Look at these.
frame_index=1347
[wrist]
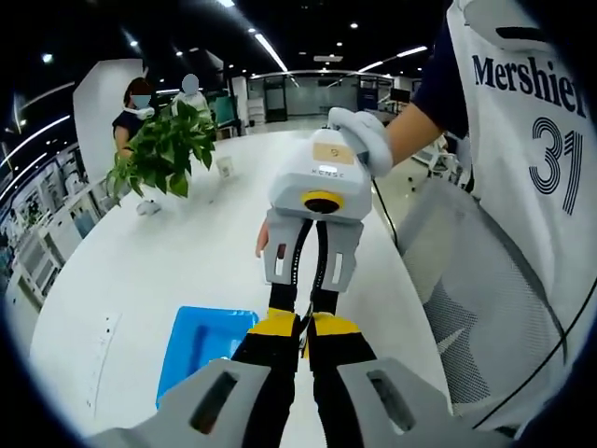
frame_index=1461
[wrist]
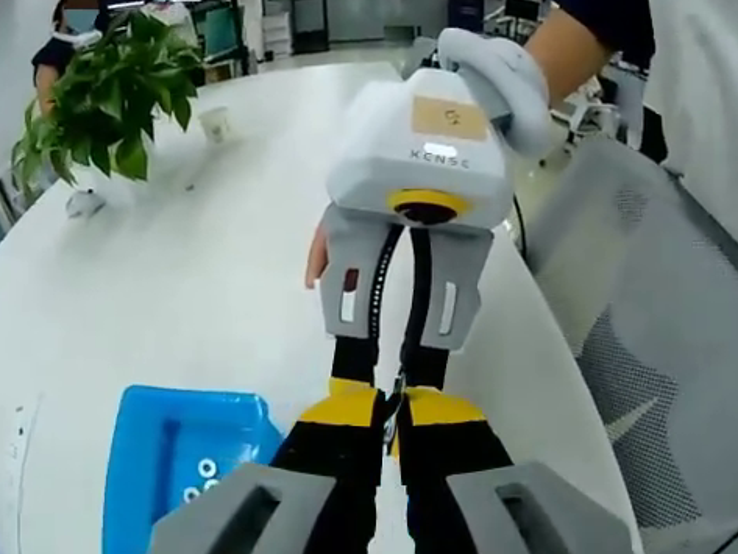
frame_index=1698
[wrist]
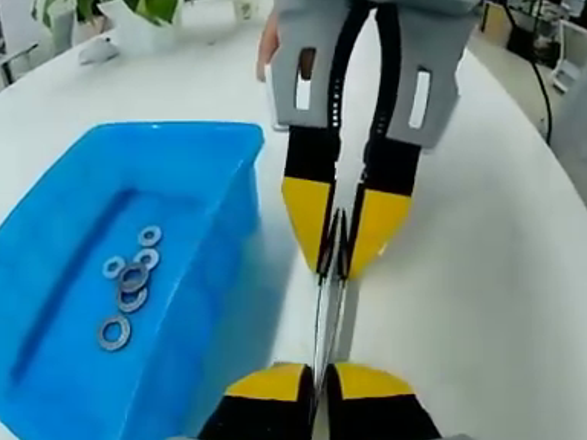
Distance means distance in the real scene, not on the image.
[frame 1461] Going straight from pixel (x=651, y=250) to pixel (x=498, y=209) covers 22 centimetres.
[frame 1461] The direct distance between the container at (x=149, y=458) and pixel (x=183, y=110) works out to 52 centimetres.
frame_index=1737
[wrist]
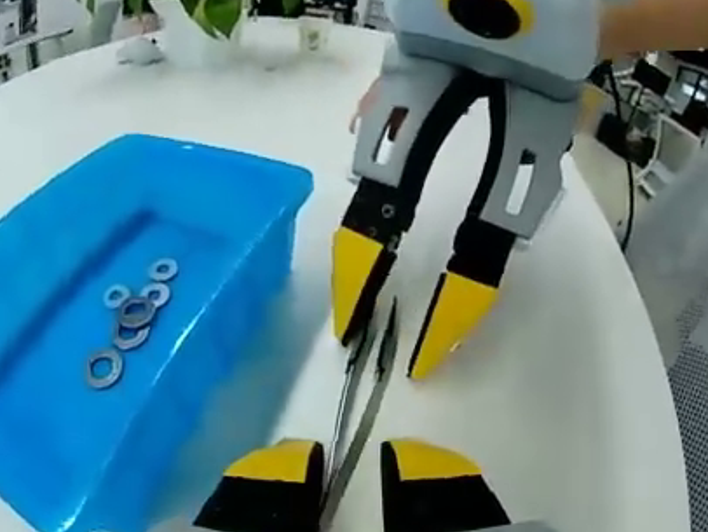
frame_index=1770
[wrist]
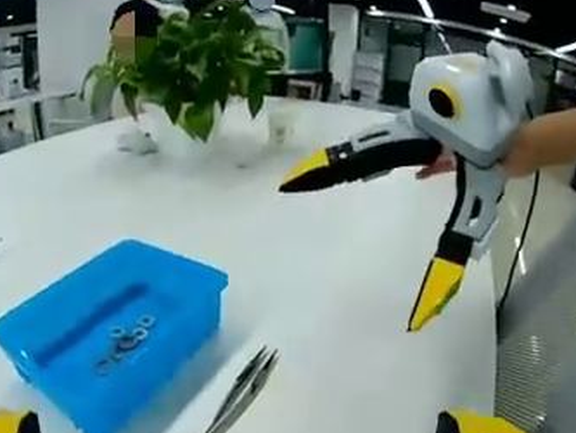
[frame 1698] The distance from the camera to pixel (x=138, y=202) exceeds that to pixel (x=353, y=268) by 6 centimetres.
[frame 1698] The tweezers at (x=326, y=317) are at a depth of 14 centimetres.
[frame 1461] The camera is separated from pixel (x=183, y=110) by 45 centimetres.
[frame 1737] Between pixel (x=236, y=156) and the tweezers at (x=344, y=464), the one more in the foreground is the tweezers at (x=344, y=464).
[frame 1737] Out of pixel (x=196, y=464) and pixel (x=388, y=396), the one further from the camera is pixel (x=388, y=396).
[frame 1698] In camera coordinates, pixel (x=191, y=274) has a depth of 11 centimetres.
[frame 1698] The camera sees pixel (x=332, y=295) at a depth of 15 centimetres.
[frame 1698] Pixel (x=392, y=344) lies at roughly 13 centimetres from the camera.
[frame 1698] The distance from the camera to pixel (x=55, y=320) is 13 centimetres.
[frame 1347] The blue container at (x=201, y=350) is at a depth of 22 centimetres.
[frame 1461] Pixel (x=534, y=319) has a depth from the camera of 29 centimetres.
